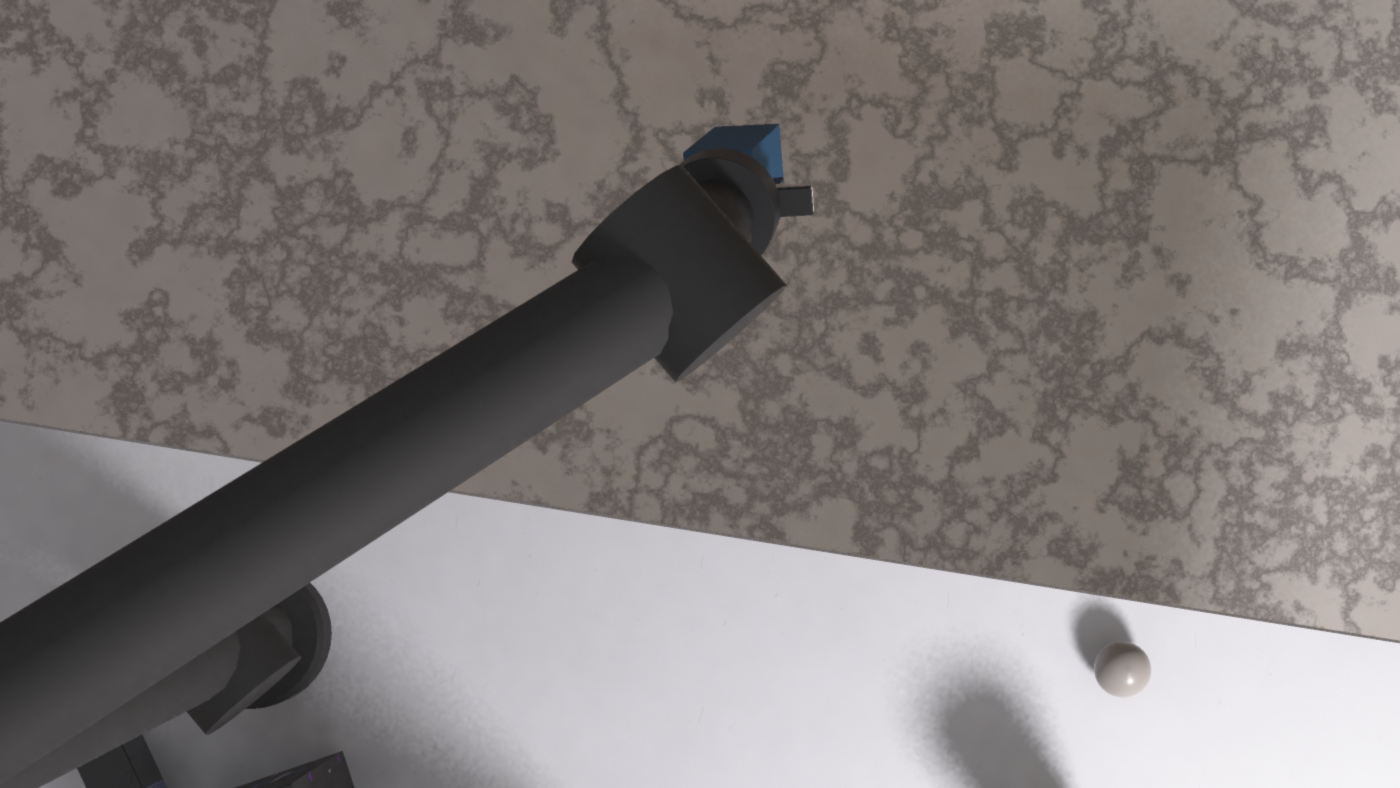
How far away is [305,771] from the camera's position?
4.048ft

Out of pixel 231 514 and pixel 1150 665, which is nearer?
pixel 231 514

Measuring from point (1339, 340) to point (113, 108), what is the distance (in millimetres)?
1423

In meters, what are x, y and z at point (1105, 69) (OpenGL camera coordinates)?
(0.465, 0.372, -2.125)

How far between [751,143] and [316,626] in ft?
1.520

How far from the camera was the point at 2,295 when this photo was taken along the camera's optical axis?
2108mm

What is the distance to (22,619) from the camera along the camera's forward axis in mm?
794

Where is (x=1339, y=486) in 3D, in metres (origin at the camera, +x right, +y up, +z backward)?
(0.722, -0.104, -2.091)

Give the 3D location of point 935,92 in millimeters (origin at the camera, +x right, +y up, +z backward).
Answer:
(270, 345, -2123)

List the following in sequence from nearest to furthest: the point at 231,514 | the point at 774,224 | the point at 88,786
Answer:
the point at 231,514 → the point at 774,224 → the point at 88,786

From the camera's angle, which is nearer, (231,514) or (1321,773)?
(231,514)

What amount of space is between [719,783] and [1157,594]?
0.908 meters

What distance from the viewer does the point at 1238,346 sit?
6.898 ft

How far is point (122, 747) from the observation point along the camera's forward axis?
4.202 feet

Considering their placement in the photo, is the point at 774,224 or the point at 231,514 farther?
the point at 774,224

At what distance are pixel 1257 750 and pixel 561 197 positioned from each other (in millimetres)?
1077

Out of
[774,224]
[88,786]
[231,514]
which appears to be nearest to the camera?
[231,514]

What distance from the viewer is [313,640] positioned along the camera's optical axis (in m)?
1.300

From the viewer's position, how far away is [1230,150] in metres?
2.118

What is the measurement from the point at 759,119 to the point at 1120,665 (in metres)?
0.994

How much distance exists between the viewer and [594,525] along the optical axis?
1.340m

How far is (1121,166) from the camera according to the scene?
2.117 metres

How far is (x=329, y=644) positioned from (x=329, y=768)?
0.095 m
